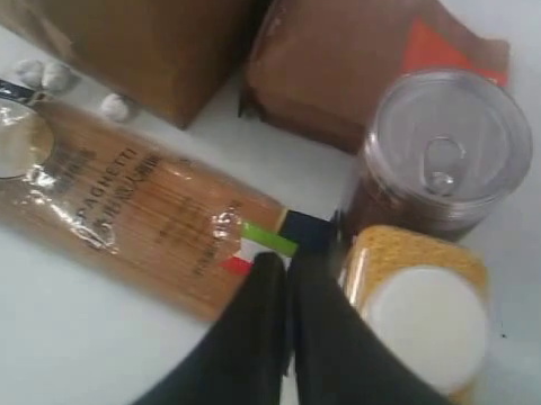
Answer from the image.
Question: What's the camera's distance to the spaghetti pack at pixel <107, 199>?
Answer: 323 mm

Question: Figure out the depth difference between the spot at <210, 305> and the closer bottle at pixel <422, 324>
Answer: 134 mm

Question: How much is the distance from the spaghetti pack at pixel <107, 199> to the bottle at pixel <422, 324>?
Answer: 206 mm

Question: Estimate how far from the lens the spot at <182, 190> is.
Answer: 333 mm

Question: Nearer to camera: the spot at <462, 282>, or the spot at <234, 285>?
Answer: the spot at <462, 282>

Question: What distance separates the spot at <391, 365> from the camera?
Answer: 76 mm

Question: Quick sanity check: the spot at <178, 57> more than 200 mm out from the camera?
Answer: yes

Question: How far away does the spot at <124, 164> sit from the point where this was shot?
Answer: 334 mm

